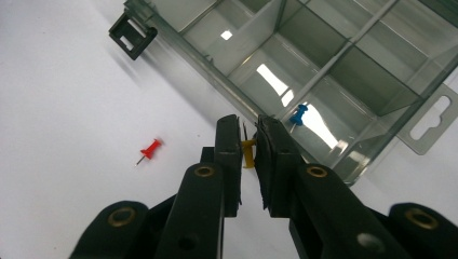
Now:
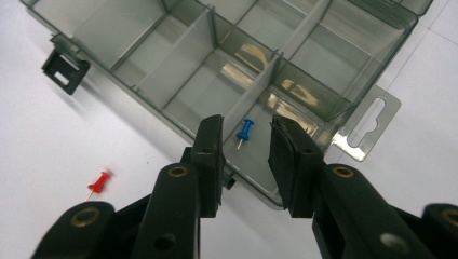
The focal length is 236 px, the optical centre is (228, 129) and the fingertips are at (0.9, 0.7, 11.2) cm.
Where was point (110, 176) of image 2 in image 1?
[161, 144]
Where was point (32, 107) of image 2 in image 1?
[90, 69]
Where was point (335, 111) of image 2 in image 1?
[390, 106]
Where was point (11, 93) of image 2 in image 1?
[70, 54]
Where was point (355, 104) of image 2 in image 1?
[424, 98]
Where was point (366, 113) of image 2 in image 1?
[430, 110]
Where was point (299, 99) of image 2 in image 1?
[354, 91]
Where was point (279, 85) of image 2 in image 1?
[336, 75]
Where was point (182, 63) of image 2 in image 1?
[247, 41]
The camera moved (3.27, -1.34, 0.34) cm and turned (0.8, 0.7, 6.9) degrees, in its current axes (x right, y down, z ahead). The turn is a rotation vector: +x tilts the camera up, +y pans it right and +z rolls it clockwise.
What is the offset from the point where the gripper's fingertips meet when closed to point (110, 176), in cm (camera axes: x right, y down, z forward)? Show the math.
Same point in image 1: (161, 144)
Lens distortion: small
Corrected for the turn = (161, 144) rotated by (-0.8, -0.7, -6.9) degrees = (160, 156)
Parallax in x = 160 - 110 = 50 px
Pixels from centre = 160 - 228 = -68 px
Depth = (focal length · move right - pixels from centre · move ahead) / parallax = (236 · 3.27 - (-68) · 0.34) / 50 = (771.72 - (-23.12)) / 50 = 794.84 / 50 = 15.9 cm
Right of the camera = (x - centre x) · depth / focal length = (110 - 228) · 15.9 / 236 = -8.0 cm
Down from the camera = (y - centre y) · depth / focal length = (176 - 129) · 15.9 / 236 = 3.2 cm
From the fingertips = (right, down, depth) - fingertips = (-8.0, 3.2, 15.9) - (0.9, 0.7, 11.2) = (-8.9, 2.5, 4.7) cm
If I closed now, would that point be between the fingertips? no
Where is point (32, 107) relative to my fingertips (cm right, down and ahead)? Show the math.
Same point in image 1: (90, 69)
Lens distortion: small
Corrected for the turn = (90, 69) rotated by (-0.8, -0.7, -6.9) degrees = (80, 89)
Parallax in x = 80 - 32 = 48 px
Pixels from centre = 80 - 228 = -148 px
Depth = (focal length · move right - pixels from centre · move ahead) / parallax = (236 · 3.27 - (-148) · 0.34) / 48 = (771.72 - (-50.32)) / 48 = 822.04 / 48 = 17.1 cm
Right of the camera = (x - centre x) · depth / focal length = (32 - 228) · 17.1 / 236 = -14.2 cm
Down from the camera = (y - centre y) · depth / focal length = (107 - 129) · 17.1 / 236 = -1.6 cm
From the fingertips = (right, down, depth) - fingertips = (-14.2, -1.6, 17.1) - (0.9, 0.7, 11.2) = (-15.1, -2.3, 5.9) cm
If I closed now, would that point be between the fingertips? no
